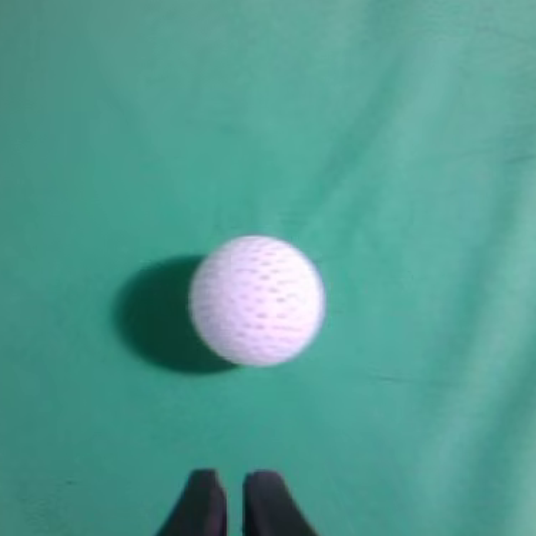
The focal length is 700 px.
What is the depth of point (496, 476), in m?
0.23
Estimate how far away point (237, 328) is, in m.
0.20
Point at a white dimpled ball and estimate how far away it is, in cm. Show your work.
Pixel: (257, 297)
Edges: (190, 300), (324, 300)
Size in the image = 324 - 190 = 134 px
Actual size ≈ 4.1 cm
Distance = focal length * actual size / size in the image = 700 * 4.1 / 134 = 21.4 cm
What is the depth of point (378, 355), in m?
0.23
